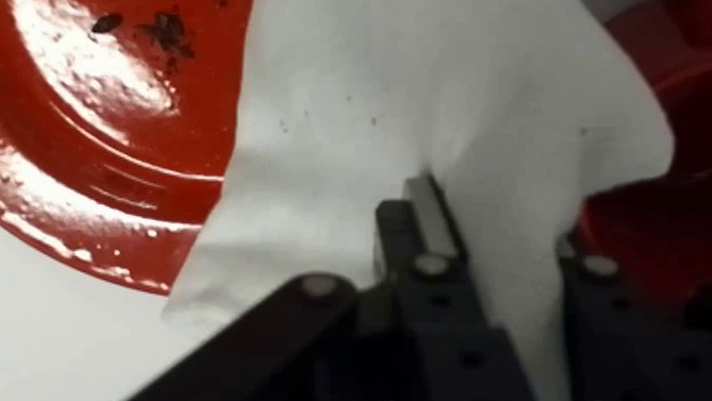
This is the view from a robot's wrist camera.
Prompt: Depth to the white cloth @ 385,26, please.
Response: around 17.3 centimeters

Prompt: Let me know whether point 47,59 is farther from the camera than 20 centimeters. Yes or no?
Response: yes

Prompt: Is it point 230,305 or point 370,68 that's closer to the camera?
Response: point 370,68

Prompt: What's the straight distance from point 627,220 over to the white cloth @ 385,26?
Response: around 16.2 centimeters

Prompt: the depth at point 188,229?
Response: around 33.0 centimeters

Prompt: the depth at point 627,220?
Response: around 29.7 centimeters

